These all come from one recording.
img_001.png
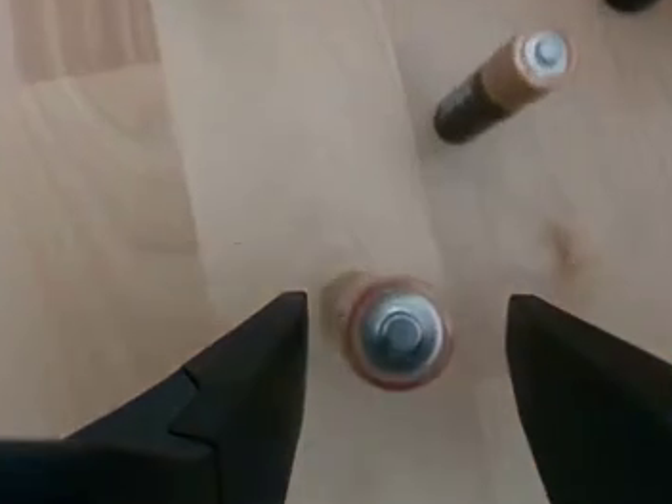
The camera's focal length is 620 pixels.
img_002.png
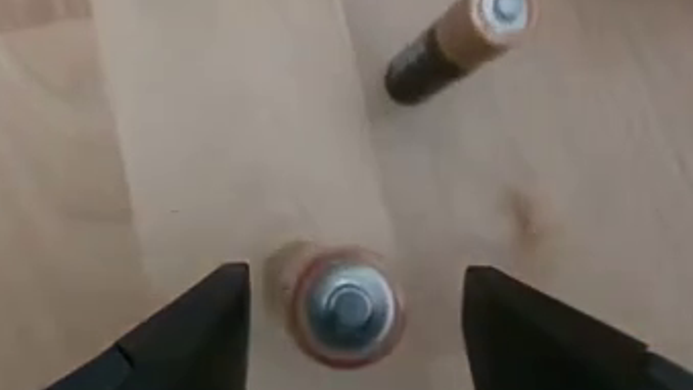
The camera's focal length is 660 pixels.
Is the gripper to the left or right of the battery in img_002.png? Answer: left
